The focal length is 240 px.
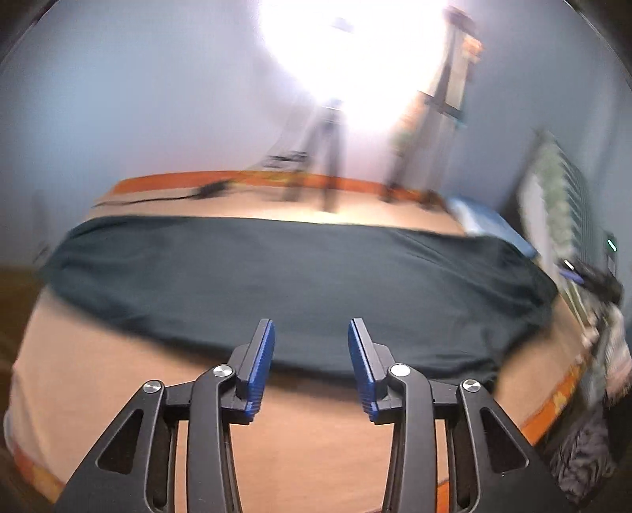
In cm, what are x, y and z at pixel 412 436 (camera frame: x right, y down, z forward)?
(2.6, 4.5, 4.6)

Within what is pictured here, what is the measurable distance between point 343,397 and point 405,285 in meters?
0.18

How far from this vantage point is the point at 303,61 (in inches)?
13.78

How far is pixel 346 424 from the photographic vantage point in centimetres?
18.3

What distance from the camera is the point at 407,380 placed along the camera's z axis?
2.69 inches

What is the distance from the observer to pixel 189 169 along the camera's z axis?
0.48 m

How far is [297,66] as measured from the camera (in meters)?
0.36

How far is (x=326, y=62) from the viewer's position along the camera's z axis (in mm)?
356

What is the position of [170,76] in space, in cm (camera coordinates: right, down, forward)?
(-28.1, -36.9, 31.4)

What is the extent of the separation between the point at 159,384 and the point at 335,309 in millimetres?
222

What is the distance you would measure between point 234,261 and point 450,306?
29.7 centimetres

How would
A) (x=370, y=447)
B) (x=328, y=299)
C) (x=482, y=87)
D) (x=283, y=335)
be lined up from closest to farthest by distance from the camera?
(x=370, y=447)
(x=283, y=335)
(x=328, y=299)
(x=482, y=87)

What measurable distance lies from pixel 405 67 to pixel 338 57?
0.15 m

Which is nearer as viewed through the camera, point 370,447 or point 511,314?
point 370,447

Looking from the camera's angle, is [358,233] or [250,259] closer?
[250,259]

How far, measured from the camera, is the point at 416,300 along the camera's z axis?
0.979 ft

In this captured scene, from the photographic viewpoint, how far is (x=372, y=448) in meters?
0.17

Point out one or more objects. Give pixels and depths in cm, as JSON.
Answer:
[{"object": "tan bed sheet", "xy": [296, 446], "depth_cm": 16.2}]
